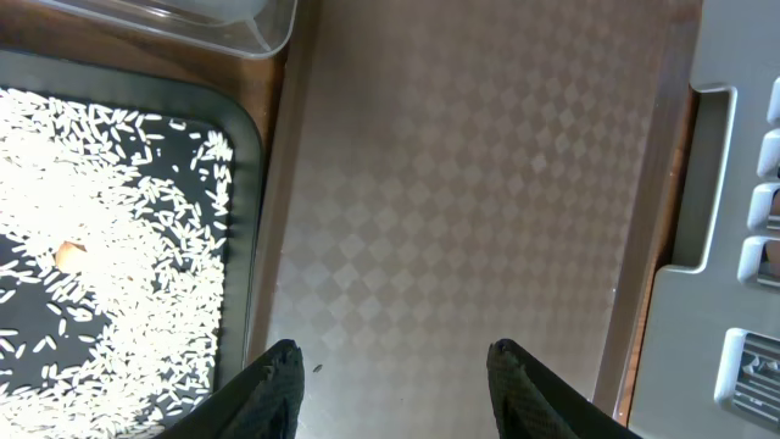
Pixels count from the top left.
Please report the left/right offset of the shallow black tray near (37, 73) from the gripper. Give it in centimeters. Round it. Just the number. Positive means right. -> -14
From the camera's perspective on the wrist, up or down to point at the shallow black tray near (37, 73)? -> up
Report the distance the shallow black tray near (37, 73) lies ahead of the fingertips along the gripper's heading. Give it in centimeters. Round it. Just the number. -> 9
